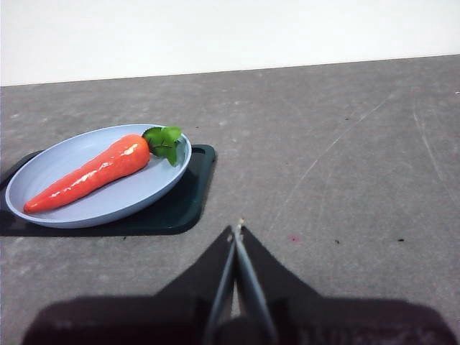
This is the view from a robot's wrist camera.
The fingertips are 12 centimeters off the table.
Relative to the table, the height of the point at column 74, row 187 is 3 centimeters.
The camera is 21 centimeters above the table.
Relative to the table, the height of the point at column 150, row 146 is 3 centimeters.
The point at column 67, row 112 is 0 centimeters above the table.
